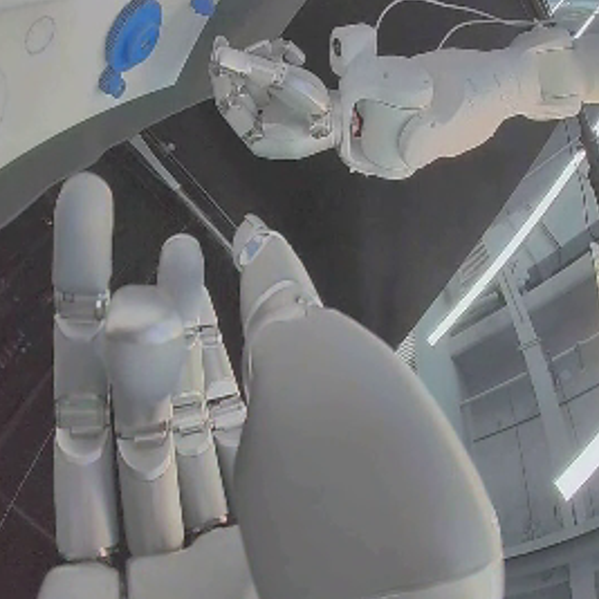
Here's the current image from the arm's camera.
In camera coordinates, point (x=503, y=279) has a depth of 249.3 cm.
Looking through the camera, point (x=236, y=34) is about 44.1 cm away.
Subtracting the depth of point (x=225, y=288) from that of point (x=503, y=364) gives 161.6 cm.
